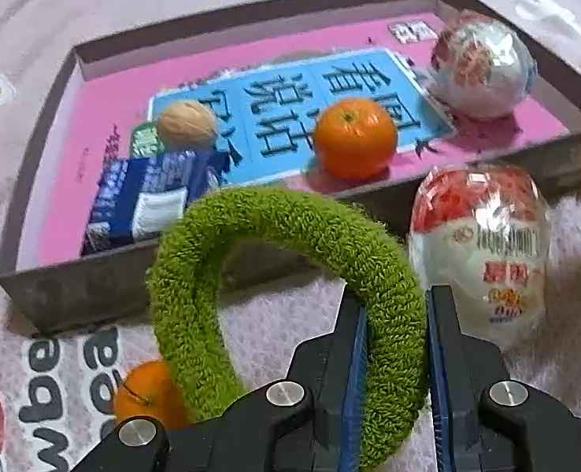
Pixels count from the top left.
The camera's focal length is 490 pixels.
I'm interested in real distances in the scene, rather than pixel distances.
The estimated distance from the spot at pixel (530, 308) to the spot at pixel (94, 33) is 41.3 cm.
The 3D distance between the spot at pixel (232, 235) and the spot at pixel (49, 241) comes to 15.3 cm.
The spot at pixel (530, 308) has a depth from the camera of 14.8 cm.
